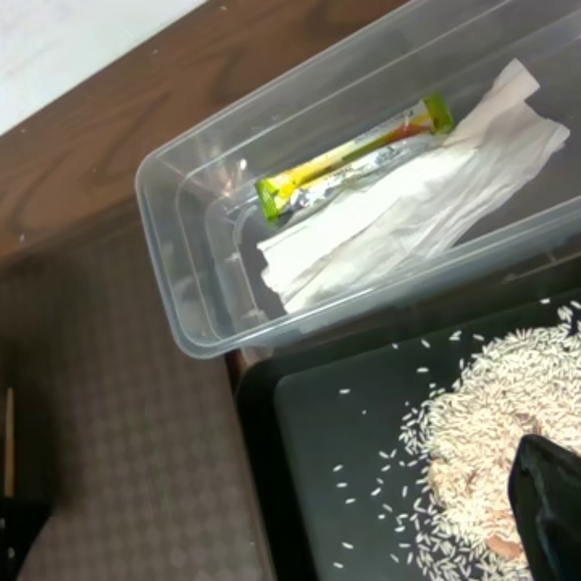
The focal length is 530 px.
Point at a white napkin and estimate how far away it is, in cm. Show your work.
Position in the image: (391, 223)
Opposite edges: (281, 298), (535, 115)
Size in pixels = sqrt((535 - 281)^2 + (298 - 115)^2) = 313 px
Real size: about 19.3 cm
Depth = focal length * real size / size in pixels = 530 * 19.3 / 313 = 32.7 cm
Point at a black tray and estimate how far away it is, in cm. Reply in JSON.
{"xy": [291, 404], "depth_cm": 36.3}
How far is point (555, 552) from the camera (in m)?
0.086
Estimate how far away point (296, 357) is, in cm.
36.2
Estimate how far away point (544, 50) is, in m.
0.329
